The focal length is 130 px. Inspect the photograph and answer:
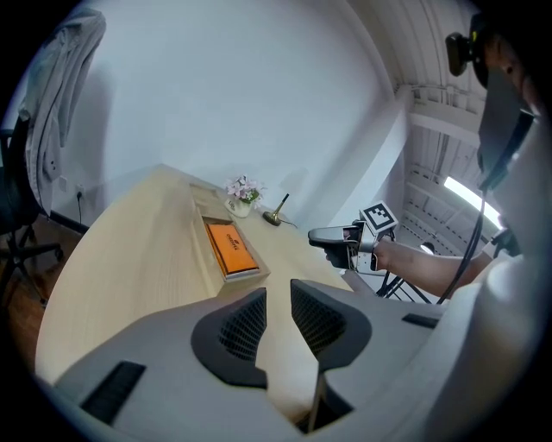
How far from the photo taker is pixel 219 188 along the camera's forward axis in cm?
76.7

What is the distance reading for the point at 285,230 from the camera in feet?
2.738

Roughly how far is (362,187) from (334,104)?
804mm

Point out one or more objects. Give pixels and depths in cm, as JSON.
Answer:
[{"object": "pack", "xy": [232, 249], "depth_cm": 26.4}]

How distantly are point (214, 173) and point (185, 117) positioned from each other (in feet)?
1.192

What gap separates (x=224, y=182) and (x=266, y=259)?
1.961 ft

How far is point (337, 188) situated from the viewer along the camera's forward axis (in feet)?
3.928

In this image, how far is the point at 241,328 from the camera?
0.227 feet

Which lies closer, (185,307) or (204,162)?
(185,307)

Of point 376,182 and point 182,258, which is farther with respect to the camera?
point 376,182

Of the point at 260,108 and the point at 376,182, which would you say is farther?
the point at 376,182

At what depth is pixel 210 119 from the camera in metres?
0.560

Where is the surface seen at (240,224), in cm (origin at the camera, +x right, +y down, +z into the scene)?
(-16.5, 1.6, 55.6)

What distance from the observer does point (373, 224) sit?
0.229m

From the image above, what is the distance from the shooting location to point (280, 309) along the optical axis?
0.952 feet

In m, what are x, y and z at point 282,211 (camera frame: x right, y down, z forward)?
(0.041, -0.082, 1.139)

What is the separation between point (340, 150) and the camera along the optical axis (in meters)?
1.083

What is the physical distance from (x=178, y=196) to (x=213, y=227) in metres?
0.285
